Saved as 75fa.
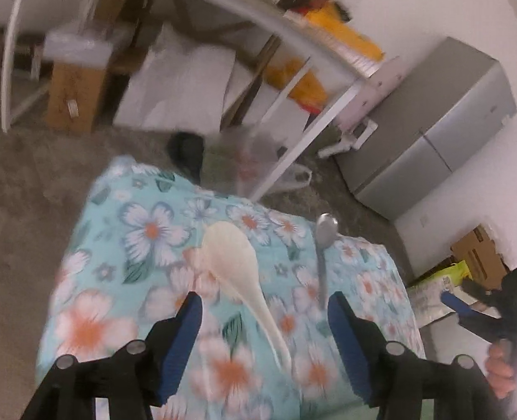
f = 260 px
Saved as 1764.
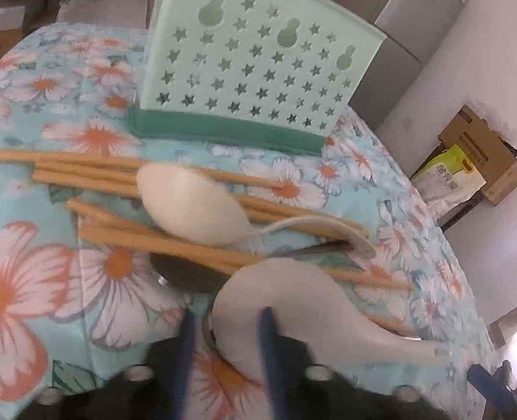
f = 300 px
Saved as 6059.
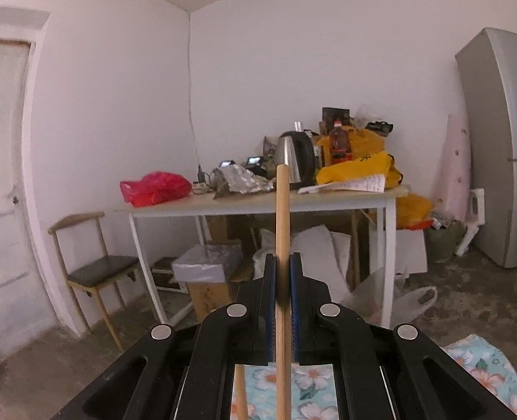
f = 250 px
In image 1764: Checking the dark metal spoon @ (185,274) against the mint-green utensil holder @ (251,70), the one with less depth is the dark metal spoon.
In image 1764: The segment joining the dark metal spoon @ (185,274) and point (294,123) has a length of 7 inches.
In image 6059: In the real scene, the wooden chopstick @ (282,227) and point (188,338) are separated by 3 inches, point to point.
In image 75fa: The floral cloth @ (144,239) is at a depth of 9 inches.
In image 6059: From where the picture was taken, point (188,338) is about 3 inches away.
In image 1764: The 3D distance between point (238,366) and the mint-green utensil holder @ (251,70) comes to 7 inches.
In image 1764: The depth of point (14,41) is 26 inches.
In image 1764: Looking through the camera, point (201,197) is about 5 inches away.
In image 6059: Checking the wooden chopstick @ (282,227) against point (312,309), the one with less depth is point (312,309).
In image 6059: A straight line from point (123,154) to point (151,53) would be 39 inches long.
